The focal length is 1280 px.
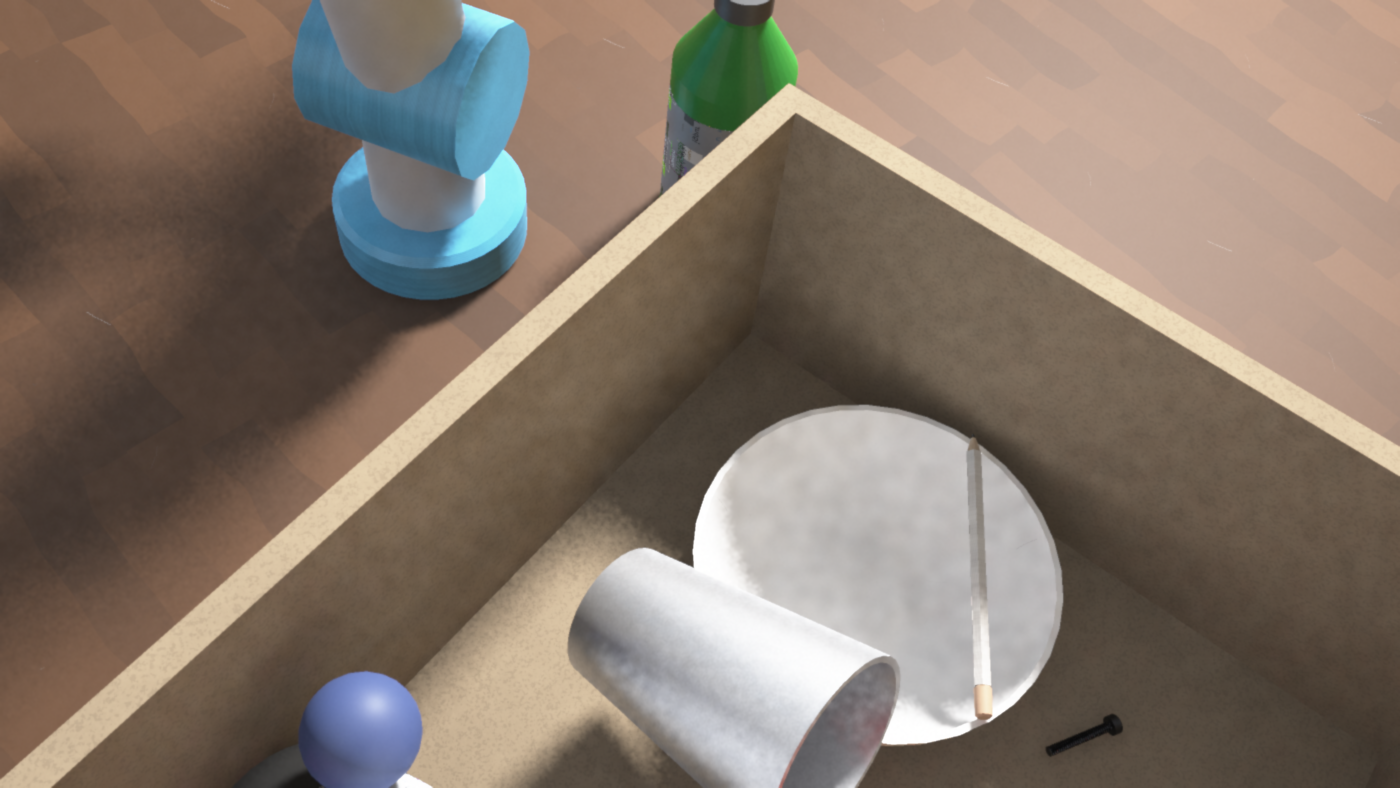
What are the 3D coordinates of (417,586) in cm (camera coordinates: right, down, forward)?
(-11.7, 8.0, 53.0)

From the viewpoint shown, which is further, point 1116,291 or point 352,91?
point 352,91

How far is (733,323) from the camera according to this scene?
0.68m

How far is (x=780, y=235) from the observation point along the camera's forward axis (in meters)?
0.64

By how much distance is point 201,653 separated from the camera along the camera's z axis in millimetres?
415

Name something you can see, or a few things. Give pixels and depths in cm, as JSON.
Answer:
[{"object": "bowl", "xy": [889, 553], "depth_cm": 64.0}, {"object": "pencil", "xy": [978, 585], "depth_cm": 57.2}]

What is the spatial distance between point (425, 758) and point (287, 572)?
170 mm

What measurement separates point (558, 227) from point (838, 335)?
188mm

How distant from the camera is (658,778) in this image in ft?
1.88

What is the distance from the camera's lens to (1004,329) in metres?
0.58

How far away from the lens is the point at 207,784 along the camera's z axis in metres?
0.47

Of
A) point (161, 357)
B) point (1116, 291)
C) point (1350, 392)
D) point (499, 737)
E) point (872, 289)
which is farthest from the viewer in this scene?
point (1350, 392)

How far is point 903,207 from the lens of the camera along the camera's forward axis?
0.57m

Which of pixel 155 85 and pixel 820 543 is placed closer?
pixel 820 543

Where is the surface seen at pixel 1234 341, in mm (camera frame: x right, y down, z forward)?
(310, -30, 745)

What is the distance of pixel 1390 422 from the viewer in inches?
28.43

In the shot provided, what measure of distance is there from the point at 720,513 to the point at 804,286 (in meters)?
0.13

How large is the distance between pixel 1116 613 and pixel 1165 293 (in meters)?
0.22
